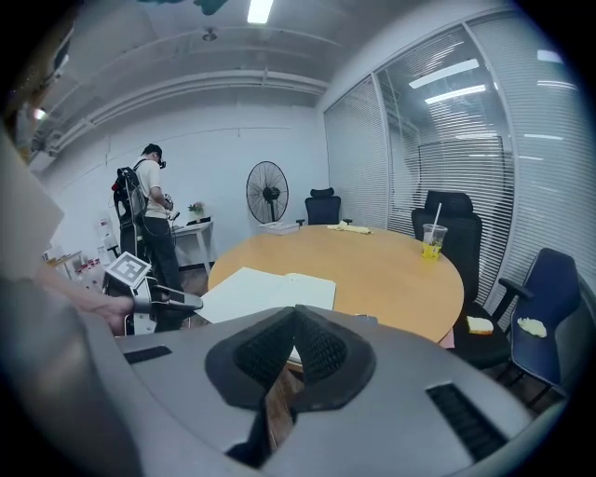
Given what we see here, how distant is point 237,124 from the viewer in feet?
5.711

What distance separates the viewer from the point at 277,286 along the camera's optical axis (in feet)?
1.137

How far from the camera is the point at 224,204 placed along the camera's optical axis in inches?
77.45

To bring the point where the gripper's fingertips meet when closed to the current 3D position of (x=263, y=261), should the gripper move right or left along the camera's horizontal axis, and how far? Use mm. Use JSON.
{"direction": "left", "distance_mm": 119}

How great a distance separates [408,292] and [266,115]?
2.701 m

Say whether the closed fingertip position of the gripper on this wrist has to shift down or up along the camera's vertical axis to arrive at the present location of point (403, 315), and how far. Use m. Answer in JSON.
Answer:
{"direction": "down", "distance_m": 0.110}

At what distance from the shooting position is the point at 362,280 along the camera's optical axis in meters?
0.354

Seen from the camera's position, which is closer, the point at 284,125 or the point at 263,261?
the point at 263,261

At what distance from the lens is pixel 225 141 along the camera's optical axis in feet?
5.752

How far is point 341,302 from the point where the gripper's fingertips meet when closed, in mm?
231

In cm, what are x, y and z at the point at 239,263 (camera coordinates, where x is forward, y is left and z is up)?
(51.1, 21.7, -10.8)

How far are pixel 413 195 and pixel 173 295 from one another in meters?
1.585

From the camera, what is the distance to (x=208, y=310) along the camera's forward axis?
0.763ft

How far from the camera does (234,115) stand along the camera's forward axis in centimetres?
168.4

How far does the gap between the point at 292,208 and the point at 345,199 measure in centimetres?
84.2

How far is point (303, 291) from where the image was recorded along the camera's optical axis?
1.030ft

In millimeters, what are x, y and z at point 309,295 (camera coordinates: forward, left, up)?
(298, -29, -136)

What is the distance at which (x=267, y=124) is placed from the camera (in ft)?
6.168

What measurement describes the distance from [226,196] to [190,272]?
1366 mm

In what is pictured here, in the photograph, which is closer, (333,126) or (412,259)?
(412,259)

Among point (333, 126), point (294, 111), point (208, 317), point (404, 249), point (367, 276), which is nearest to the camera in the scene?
point (208, 317)

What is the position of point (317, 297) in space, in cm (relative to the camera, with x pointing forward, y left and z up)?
(29.0, -4.5, -13.7)

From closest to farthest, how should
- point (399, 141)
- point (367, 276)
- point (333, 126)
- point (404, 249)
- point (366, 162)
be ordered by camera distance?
point (367, 276) < point (404, 249) < point (399, 141) < point (366, 162) < point (333, 126)

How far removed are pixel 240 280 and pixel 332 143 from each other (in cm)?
226.1

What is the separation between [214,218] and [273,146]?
1.443 meters

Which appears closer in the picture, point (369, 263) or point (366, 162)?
point (369, 263)

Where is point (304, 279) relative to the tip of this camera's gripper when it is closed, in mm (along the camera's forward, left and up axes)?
(249, -29, -64)
